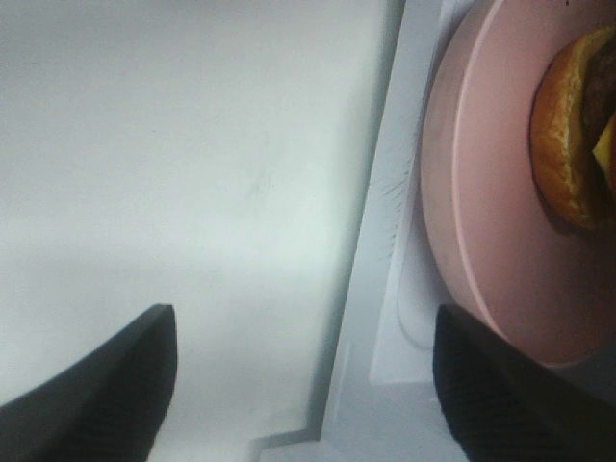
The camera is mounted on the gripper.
(1) If the image were cropped to keep only x >= width / 2, would the part of the pink plate at column 535, row 278 be cut out?
Options: yes | no
Solution: no
(2) Which side of the bun do I put my fingers on to slide it closer to the gripper, left or right, in the camera view?
Options: right | left
Solution: right
